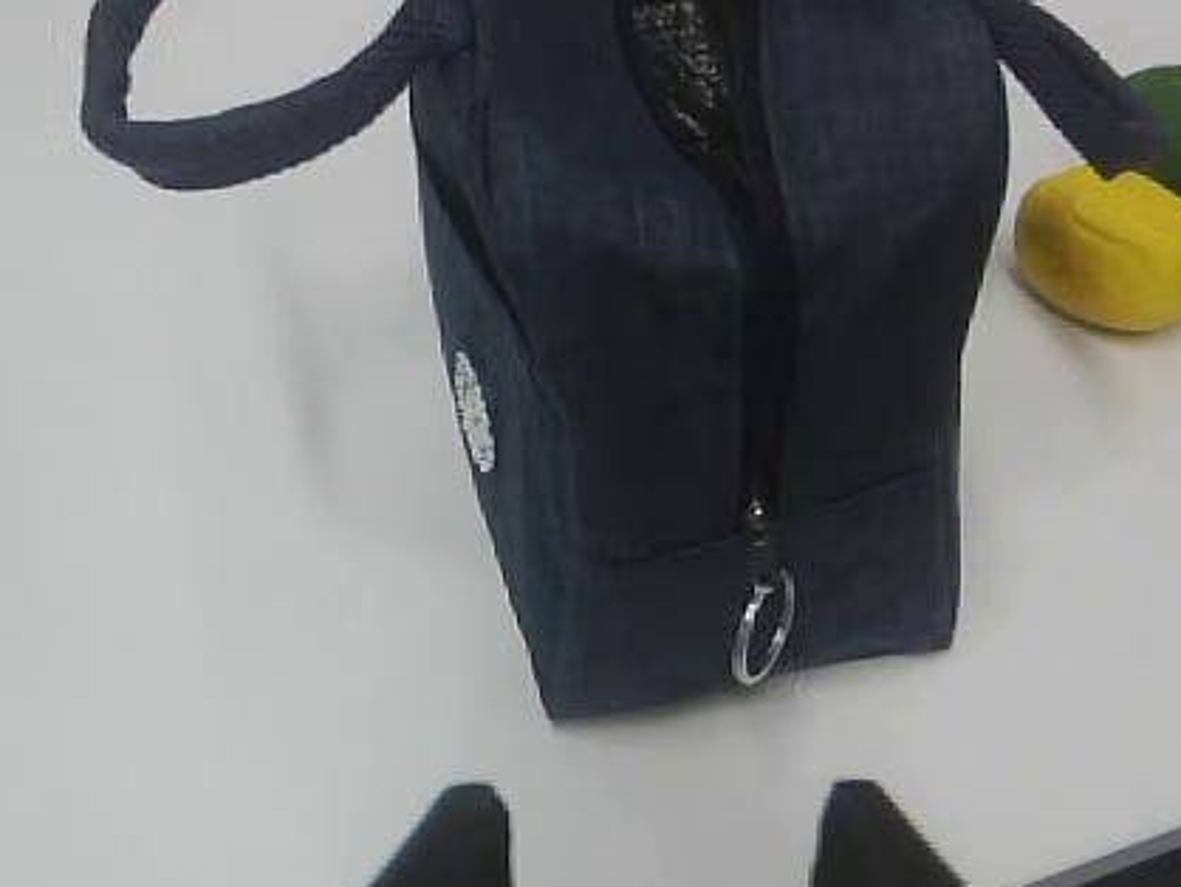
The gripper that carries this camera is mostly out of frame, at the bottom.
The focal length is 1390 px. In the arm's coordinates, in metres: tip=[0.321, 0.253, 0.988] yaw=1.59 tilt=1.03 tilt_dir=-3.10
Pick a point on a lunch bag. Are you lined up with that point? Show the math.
Lunch bag: pixel (693, 309)
Going straight down, the gripper lands: below the image
Gap right in the image ~ 0.007 m
Gap up in the image ~ 0.139 m
Image right, in the arm's axes = (cos(yaw), sin(yaw)) = (cos(1.59), sin(1.59)) = (-0.019, 1.000)
Image up, in the arm's axes = (-sin(yaw), cos(yaw)) = (-1.000, -0.019)
Move = gap right * image right + gap up * image up = 0.007 * (-0.019, 1.000) + 0.139 * (-1.000, -0.019) = (-0.139, 0.004) m
New position = tip + move = (0.321, 0.253) + (-0.139, 0.004) = (0.182, 0.257) m
Length of the move = sqrt((-0.139)**2 + 0.004**2) = 0.139 m
Lined up (within 0.02 m)? 0.139 >= 0.02, so no
